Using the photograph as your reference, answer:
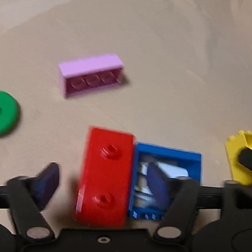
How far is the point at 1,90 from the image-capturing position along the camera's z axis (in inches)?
8.02

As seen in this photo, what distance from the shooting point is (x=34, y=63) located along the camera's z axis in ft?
0.757

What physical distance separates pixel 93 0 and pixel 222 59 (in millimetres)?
245

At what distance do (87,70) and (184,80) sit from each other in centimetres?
14.0

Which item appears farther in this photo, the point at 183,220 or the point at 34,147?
the point at 34,147

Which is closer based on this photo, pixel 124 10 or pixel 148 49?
pixel 148 49

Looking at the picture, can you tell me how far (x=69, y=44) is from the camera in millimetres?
260

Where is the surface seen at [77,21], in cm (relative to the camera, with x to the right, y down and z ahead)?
(-6.7, -15.1, 28.8)

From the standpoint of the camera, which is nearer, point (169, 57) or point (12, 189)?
point (12, 189)

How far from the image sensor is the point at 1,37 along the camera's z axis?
0.776 feet

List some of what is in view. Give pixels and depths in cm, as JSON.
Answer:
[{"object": "red brick", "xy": [106, 175], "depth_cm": 16.2}, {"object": "tan cloth", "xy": [102, 10], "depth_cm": 31.8}, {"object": "pink brick", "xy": [91, 74], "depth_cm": 21.6}]

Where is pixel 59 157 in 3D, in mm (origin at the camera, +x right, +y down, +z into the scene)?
(-59, 28, 192)

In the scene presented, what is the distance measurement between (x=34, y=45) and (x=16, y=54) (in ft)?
0.089

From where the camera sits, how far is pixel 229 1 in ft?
1.588

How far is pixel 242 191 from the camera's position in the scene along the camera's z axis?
0.087 meters

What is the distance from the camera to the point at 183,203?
0.266 ft

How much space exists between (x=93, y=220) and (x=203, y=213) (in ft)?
0.378

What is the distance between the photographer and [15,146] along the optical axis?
184 millimetres
